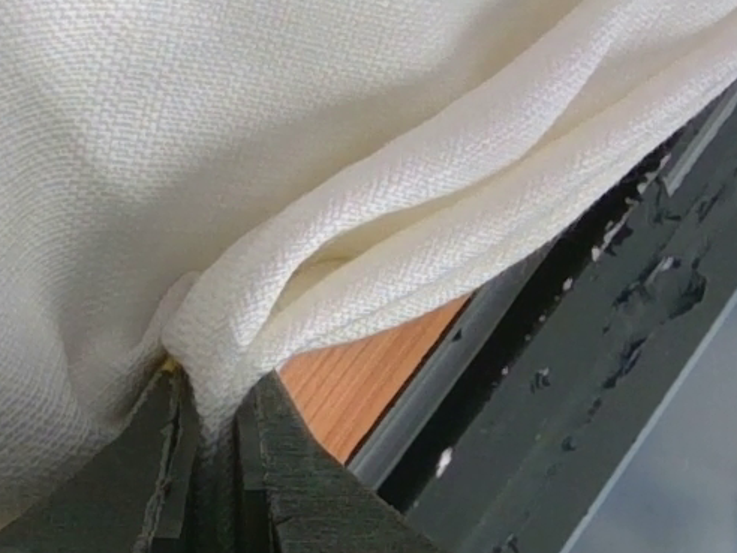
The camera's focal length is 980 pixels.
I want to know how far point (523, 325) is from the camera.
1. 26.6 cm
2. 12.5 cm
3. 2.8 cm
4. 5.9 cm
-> 1
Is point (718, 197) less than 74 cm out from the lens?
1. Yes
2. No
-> 1
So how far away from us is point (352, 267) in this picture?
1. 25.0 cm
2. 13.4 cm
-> 2
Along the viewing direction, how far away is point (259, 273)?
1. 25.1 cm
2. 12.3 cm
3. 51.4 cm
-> 2
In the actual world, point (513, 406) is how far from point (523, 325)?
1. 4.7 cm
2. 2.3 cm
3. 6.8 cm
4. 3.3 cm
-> 2
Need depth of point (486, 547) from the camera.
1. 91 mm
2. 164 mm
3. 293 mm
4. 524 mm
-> 3
